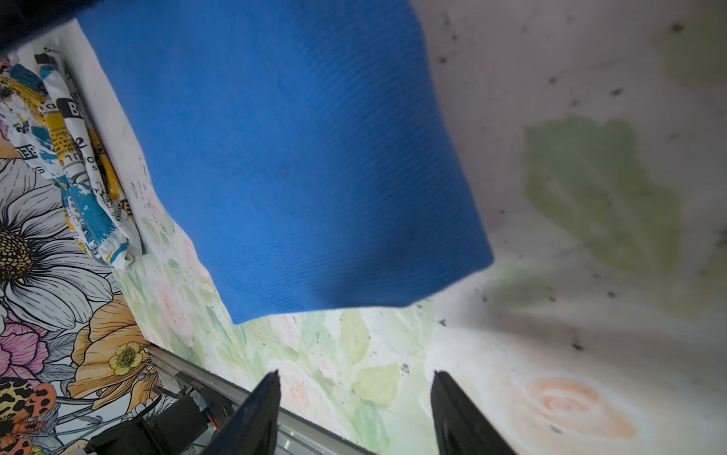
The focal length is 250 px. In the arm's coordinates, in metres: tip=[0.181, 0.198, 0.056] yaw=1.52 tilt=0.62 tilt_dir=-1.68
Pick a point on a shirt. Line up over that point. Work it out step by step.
Shirt: at (294, 157)
Where the gripper would land: (408, 312)
Error right in the image: about -0.035 m
Error up in the image: about 0.071 m
Image right, in the arm's axes = (cos(yaw), sin(yaw)) = (cos(1.52), sin(1.52)) = (0.051, 0.999)
Image up, in the arm's axes = (-sin(yaw), cos(yaw)) = (-0.999, 0.051)
Move = error right * image right + error up * image up = -0.035 * (0.051, 0.999) + 0.071 * (-0.999, 0.051) = (-0.073, -0.031) m
New position = tip + move = (0.181, 0.198) + (-0.073, -0.031) = (0.108, 0.167) m
Length of the move = sqrt((-0.073)^2 + (-0.031)^2) = 0.079 m
Lined up already (within 0.02 m)? 0.079 >= 0.02, so no
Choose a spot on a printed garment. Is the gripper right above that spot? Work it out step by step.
Printed garment: at (78, 157)
Where the gripper would land: (408, 312)
Error right in the image: about -0.404 m
Error up in the image: about 0.042 m
Image right, in the arm's axes = (cos(yaw), sin(yaw)) = (cos(1.52), sin(1.52)) = (0.051, 0.999)
Image up, in the arm's axes = (-sin(yaw), cos(yaw)) = (-0.999, 0.051)
Move = error right * image right + error up * image up = -0.404 * (0.051, 0.999) + 0.042 * (-0.999, 0.051) = (-0.063, -0.401) m
New position = tip + move = (0.181, 0.198) + (-0.063, -0.401) = (0.118, -0.203) m
Length of the move = sqrt((-0.063)^2 + (-0.401)^2) = 0.406 m
Lined up (within 0.02 m)? 0.406 >= 0.02, so no
